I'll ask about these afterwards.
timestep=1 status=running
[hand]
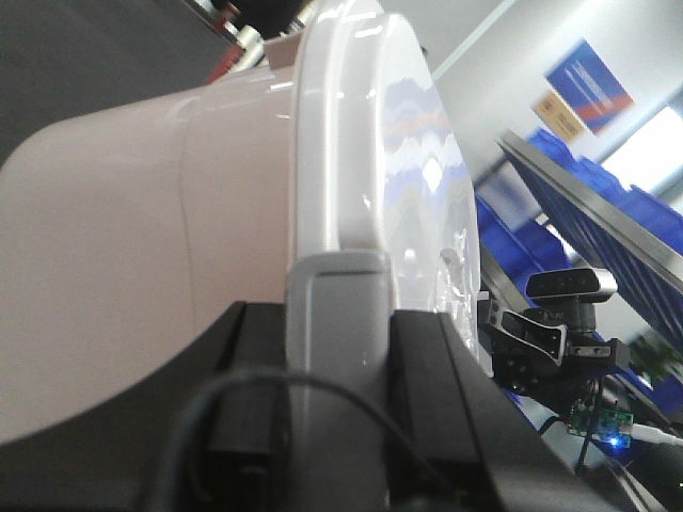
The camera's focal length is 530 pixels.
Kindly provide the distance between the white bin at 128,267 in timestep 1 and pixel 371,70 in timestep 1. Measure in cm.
approx 8.9 cm
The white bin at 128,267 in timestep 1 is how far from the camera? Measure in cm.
Maybe 15.5 cm.
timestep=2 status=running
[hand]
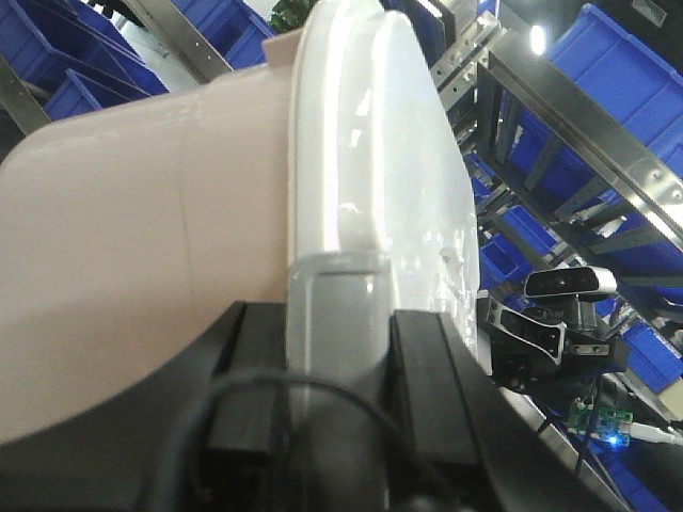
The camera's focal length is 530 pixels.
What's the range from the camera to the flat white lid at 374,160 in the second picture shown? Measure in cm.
Looks like 11.3 cm.
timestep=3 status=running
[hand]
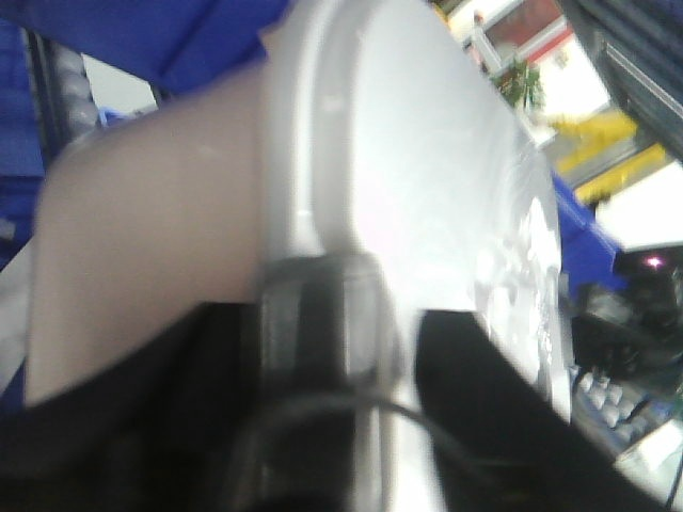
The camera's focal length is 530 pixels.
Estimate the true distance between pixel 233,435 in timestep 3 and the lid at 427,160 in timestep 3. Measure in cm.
approx 9.6 cm
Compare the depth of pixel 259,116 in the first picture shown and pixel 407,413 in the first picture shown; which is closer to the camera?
It's pixel 407,413 in the first picture shown.
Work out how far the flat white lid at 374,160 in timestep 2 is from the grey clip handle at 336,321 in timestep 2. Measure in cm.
The distance is about 3.7 cm.
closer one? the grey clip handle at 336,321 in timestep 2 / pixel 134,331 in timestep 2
The grey clip handle at 336,321 in timestep 2 sits closer.
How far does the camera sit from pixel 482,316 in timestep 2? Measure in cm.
It's 40.6 cm away.
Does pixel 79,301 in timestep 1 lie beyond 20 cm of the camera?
No.
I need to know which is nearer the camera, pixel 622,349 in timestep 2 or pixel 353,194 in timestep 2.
Pixel 353,194 in timestep 2 is closer to the camera.
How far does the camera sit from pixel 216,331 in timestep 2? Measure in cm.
Depth: 9.7 cm.
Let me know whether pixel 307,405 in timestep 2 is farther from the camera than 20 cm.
No.
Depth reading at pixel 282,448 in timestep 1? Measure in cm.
It's about 8.2 cm away.
